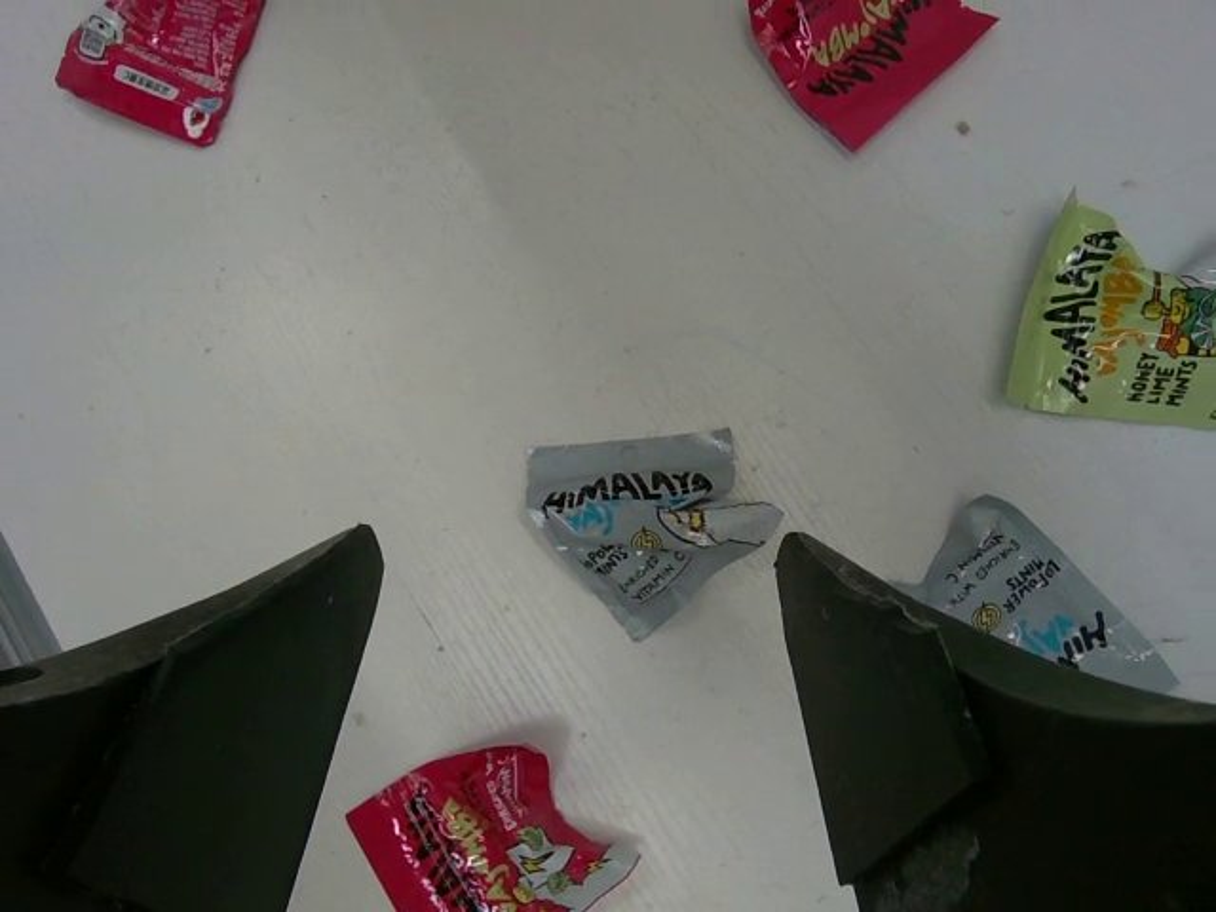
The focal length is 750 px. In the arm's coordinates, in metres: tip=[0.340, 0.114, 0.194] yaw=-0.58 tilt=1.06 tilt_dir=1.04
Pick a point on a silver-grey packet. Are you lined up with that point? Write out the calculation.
Silver-grey packet: at (635, 513)
Going straight down, the gripper lands at: (627, 573)
Offset right in the image ≈ 0.004 m
Offset up in the image ≈ 0.023 m
Image right, in the arm's axes = (cos(yaw), sin(yaw)) = (cos(-0.58), sin(-0.58)) = (0.836, -0.548)
Image up, in the arm's axes = (-sin(yaw), cos(yaw)) = (0.548, 0.836)
Move = offset right * image right + offset up * image up = 0.004 * (0.836, -0.548) + 0.023 * (0.548, 0.836) = (0.016, 0.017) m
New position = tip + move = (0.340, 0.114) + (0.016, 0.017) = (0.356, 0.131) m
Length of the move = sqrt(0.016^2 + 0.017^2) = 0.023 m
Lined up (within 0.02 m)? 0.023 >= 0.02, so no
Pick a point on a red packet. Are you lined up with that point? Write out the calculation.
Red packet: at (850, 57)
Going straight down, the gripper lands at: (627, 573)
Offset right in the image ≈ 0.101 m
Offset up in the image ≈ 0.234 m
Image right, in the arm's axes = (cos(yaw), sin(yaw)) = (cos(-0.58), sin(-0.58)) = (0.836, -0.548)
Image up, in the arm's axes = (-sin(yaw), cos(yaw)) = (0.548, 0.836)
Move = offset right * image right + offset up * image up = 0.101 * (0.836, -0.548) + 0.234 * (0.548, 0.836) = (0.213, 0.140) m
New position = tip + move = (0.340, 0.114) + (0.213, 0.140) = (0.553, 0.254) m
Length of the move = sqrt(0.213^2 + 0.140^2) = 0.255 m
Lined up (within 0.02 m)? 0.255 >= 0.02, so no
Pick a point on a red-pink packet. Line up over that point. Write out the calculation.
Red-pink packet: at (154, 61)
Going straight down, the gripper lands at: (627, 573)
Offset right in the image ≈ -0.238 m
Offset up in the image ≈ 0.253 m
Image right, in the arm's axes = (cos(yaw), sin(yaw)) = (cos(-0.58), sin(-0.58)) = (0.836, -0.548)
Image up, in the arm's axes = (-sin(yaw), cos(yaw)) = (0.548, 0.836)
Move = offset right * image right + offset up * image up = -0.238 * (0.836, -0.548) + 0.253 * (0.548, 0.836) = (-0.060, 0.342) m
New position = tip + move = (0.340, 0.114) + (-0.060, 0.342) = (0.280, 0.456) m
Length of the move = sqrt((-0.060)^2 + 0.342^2) = 0.347 m
Lined up before the move (within 0.02 m)? 0.347 >= 0.02, so no
